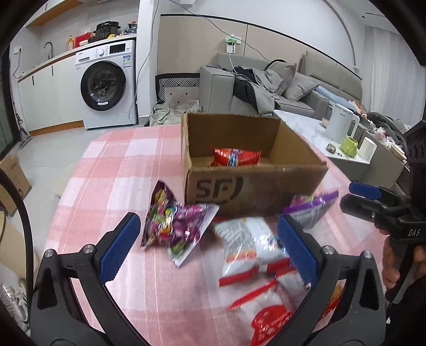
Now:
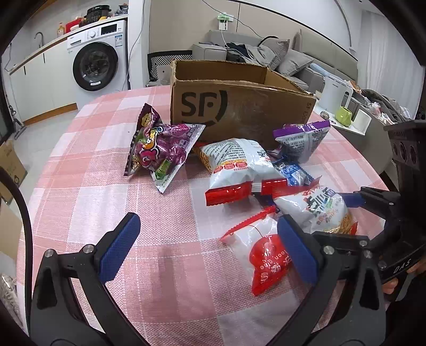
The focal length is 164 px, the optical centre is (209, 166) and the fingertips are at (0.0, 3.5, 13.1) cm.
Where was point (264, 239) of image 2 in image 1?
[264, 310]
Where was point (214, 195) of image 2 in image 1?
[226, 280]
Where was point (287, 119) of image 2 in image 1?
[298, 190]
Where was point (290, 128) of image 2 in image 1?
[300, 206]
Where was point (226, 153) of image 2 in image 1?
[239, 241]
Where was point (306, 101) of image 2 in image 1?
[318, 171]
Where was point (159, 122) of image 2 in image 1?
[173, 200]
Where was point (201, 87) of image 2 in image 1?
[217, 174]
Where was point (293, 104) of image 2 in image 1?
[307, 176]
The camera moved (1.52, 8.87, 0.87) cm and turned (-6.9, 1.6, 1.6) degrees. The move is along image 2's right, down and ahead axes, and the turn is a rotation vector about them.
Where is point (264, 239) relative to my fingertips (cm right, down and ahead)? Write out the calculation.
In image 1: (264, 310)
Lens distortion: too large to triangulate
Estimated depth ≈ 13.9 cm
Right of the camera ≈ 5.2 cm
Down from the camera ≈ 6.9 cm
From the fingertips = (right, down, depth) − fingertips = (5.2, 6.9, 13.9) − (0.0, 3.5, 13.1) = (5.2, 3.4, 0.8) cm
Between the fingers? no
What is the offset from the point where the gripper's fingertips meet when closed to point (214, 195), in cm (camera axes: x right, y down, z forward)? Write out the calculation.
In image 1: (226, 280)
Lens distortion: too large to triangulate
Estimated depth ≈ 17.1 cm
Right of the camera = (x − centre x) × depth ÷ focal length = (214 − 209) × 17.1 ÷ 164 = 0.5 cm
Down from the camera = (y − centre y) × depth ÷ focal length = (195 − 166) × 17.1 ÷ 164 = 3.0 cm
From the fingertips = (right, down, depth) − fingertips = (0.5, 3.0, 17.1) − (0.0, 3.5, 13.1) = (0.5, -0.5, 4.0) cm
Between the fingers? no
